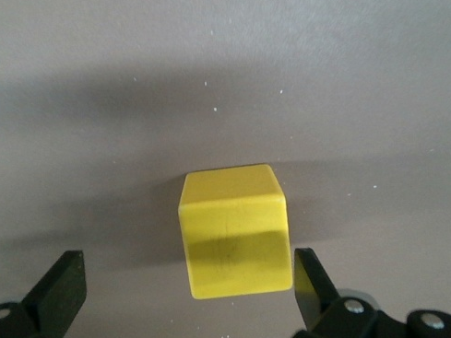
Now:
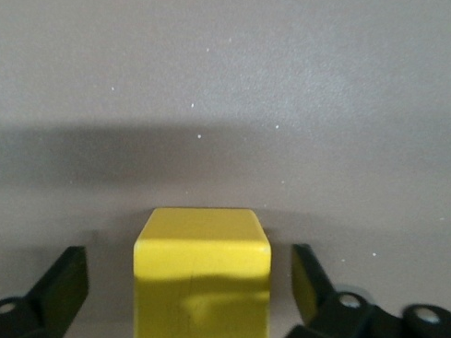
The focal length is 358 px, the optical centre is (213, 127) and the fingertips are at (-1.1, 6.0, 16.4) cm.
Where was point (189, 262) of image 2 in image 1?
[223, 217]
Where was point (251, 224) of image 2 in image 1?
[268, 178]
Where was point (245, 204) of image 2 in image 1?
[262, 160]
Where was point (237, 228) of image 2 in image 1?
[257, 184]
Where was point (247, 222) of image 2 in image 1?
[265, 177]
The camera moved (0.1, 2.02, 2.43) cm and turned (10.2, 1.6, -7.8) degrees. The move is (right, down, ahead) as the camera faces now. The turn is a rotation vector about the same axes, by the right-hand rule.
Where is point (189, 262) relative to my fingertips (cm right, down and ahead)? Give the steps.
In image 1: (223, 217)
Lens distortion: small
With the camera's turn undone = (223, 217) rotated by (-10.2, -1.6, 7.8) degrees = (196, 288)
Parallax in y = 288 - 262 = 26 px
Pixels from centre = 288 - 127 = 161 px
Depth = (focal length * move down - pixels from centre * move ahead) / parallax = (358 * 2.02 - 161 * 2.43) / 26 = (723.16 - 391.23) / 26 = 331.93 / 26 = 12.8 cm
Right of the camera = (x - centre x) * depth / focal length = (189 - 213) * 12.8 / 358 = -0.9 cm
Down from the camera = (y - centre y) * depth / focal length = (262 - 127) * 12.8 / 358 = 4.8 cm
Offset = (right, down, depth) - fingertips = (-0.9, 4.8, 12.8) - (-1.1, 6.0, 16.4) = (0.2, -1.2, -3.6) cm
Would closing now pinch that exact spot? maybe
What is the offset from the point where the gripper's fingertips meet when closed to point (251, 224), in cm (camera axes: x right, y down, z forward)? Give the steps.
In image 1: (268, 178)
Lens distortion: small
With the camera's turn undone = (268, 178) rotated by (-10.2, -1.6, 7.8) degrees = (248, 252)
Parallax in y = 252 - 224 = 28 px
Pixels from centre = 252 - 127 = 125 px
Depth = (focal length * move down - pixels from centre * move ahead) / parallax = (358 * 2.02 - 125 * 2.43) / 28 = (723.16 - 303.75) / 28 = 419.41 / 28 = 15.0 cm
Right of the camera = (x - centre x) * depth / focal length = (251 - 213) * 15.0 / 358 = 1.6 cm
Down from the camera = (y - centre y) * depth / focal length = (224 - 127) * 15.0 / 358 = 4.1 cm
Offset = (right, down, depth) - fingertips = (1.6, 4.1, 15.0) - (-1.1, 6.0, 16.4) = (2.7, -1.9, -1.4) cm
Would closing now pinch that exact spot? no
